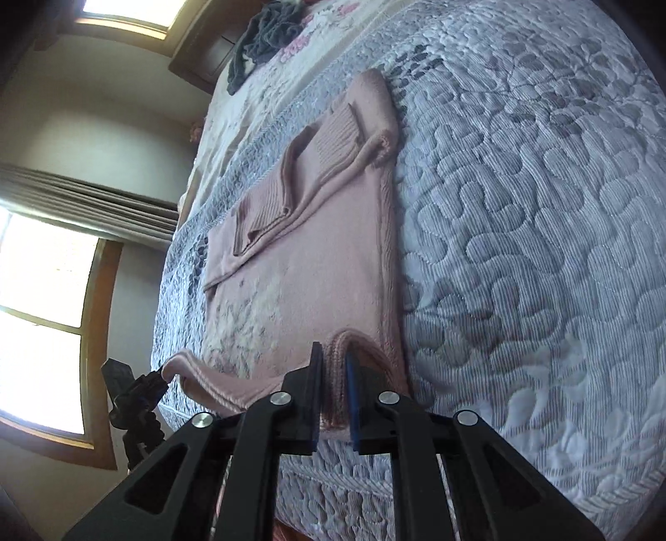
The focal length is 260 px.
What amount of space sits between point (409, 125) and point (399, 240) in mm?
120

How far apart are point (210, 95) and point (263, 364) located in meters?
2.08

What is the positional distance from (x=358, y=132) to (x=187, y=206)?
0.92m

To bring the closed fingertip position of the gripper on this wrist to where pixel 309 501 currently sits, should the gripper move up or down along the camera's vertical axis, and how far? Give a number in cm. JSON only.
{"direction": "down", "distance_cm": 20.6}

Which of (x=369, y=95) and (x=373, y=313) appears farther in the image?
(x=369, y=95)

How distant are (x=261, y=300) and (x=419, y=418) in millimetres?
292

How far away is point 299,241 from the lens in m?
0.30

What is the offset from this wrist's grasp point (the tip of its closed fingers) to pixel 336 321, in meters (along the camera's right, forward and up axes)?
(0.002, 0.082, 0.005)

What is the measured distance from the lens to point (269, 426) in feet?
0.20

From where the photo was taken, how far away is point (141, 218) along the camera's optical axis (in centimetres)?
123.4

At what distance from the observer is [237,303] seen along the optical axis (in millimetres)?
379

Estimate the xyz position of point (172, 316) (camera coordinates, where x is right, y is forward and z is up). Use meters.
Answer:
(-0.534, 0.727, -0.111)

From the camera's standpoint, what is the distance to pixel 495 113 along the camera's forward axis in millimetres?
129

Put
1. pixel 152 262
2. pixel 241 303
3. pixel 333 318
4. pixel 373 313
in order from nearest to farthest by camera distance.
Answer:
1. pixel 373 313
2. pixel 333 318
3. pixel 241 303
4. pixel 152 262

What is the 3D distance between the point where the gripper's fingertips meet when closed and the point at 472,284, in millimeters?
90

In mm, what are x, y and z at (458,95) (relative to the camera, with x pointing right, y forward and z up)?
(108, 156, 163)

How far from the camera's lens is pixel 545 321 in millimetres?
103

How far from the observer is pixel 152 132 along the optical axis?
1402 millimetres

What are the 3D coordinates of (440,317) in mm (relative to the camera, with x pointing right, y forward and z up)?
(66, 148, -21)

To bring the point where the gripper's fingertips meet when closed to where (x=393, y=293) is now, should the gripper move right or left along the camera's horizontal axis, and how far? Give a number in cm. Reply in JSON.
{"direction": "right", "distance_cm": 4.0}

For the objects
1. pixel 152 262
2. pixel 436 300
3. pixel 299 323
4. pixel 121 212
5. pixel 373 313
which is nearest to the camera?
pixel 436 300

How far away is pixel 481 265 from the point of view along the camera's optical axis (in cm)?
13.3

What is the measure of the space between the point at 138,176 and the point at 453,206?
1.93 meters

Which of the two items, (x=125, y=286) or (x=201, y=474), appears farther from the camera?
(x=125, y=286)

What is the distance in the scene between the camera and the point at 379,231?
18.6cm

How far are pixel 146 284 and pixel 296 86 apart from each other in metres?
1.47

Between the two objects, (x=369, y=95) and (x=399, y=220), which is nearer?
(x=399, y=220)
